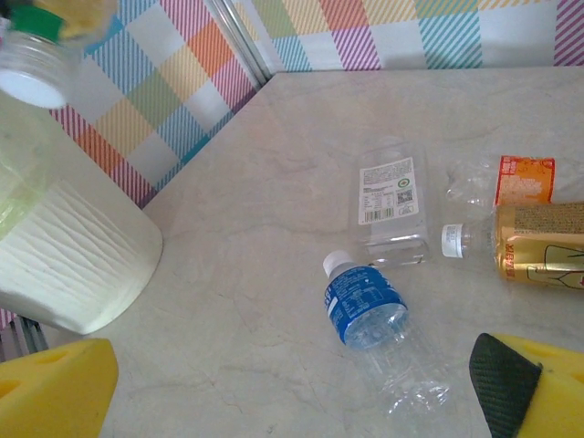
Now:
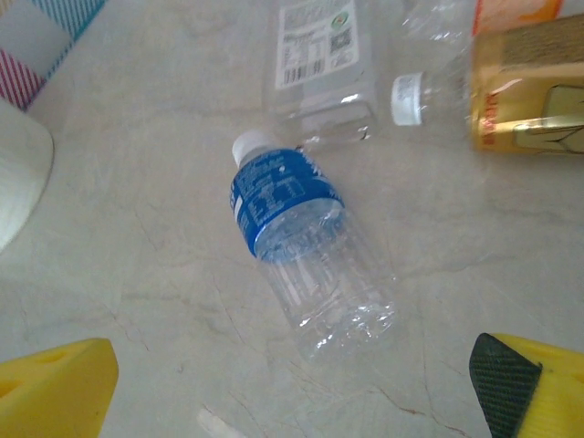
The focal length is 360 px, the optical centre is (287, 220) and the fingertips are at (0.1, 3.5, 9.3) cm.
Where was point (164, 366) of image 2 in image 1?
[256, 426]
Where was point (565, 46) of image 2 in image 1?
[552, 222]
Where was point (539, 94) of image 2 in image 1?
[541, 249]
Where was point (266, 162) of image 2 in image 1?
[355, 275]
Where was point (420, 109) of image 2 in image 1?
[461, 248]
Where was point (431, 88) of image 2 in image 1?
[469, 235]
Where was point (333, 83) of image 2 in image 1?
[400, 225]
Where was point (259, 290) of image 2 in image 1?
[338, 370]
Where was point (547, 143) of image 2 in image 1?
[551, 279]
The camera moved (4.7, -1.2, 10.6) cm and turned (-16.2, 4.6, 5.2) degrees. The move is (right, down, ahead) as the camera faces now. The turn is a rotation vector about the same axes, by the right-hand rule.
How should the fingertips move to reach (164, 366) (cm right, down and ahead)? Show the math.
Match in image 1: (256, 426)
Lens distortion: small
With the camera's turn undone = (256, 426) rotated by (16.2, -4.6, -5.2) degrees = (244, 311)
Disparity in x = 244 - 164 = 80 px
Pixels from centre = 244 - 287 = -43 px
Depth = (focal length * move right - pixels from centre * move ahead) / disparity = (360 * 4.7 - (-43) * 10.6) / 80 = (1692 - (-455.8)) / 80 = 2147.8 / 80 = 26.8 cm
Right of the camera = (x - centre x) * depth / focal length = (164 - 287) * 26.8 / 360 = -9.2 cm
Down from the camera = (y - centre y) * depth / focal length = (366 - 220) * 26.8 / 360 = 10.9 cm
Offset = (right, down, depth) - fingertips = (-9.2, 10.9, 26.8) - (0.1, 3.5, 9.3) = (-9.3, 7.4, 17.5) cm
Between the fingers? no
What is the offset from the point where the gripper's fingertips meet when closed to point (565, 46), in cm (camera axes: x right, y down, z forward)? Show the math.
Match in image 1: (552, 222)
Lens distortion: small
With the camera's turn undone = (552, 222) rotated by (16.2, -4.6, -5.2) degrees = (515, 97)
Disparity in y = 97 - 46 = 51 px
Pixels from centre = 97 - 220 = -123 px
Depth = (focal length * move down - pixels from centre * move ahead) / disparity = (360 * (-1.2) - (-123) * 10.6) / 51 = (-432 - (-1303.8)) / 51 = 871.8 / 51 = 17.1 cm
Right of the camera ~ 13.4 cm
Down from the camera ~ -8.3 cm
Offset = (right, down, depth) - fingertips = (13.4, -8.3, 17.1) - (0.1, 3.5, 9.3) = (13.3, -11.8, 7.8) cm
Between the fingers? no
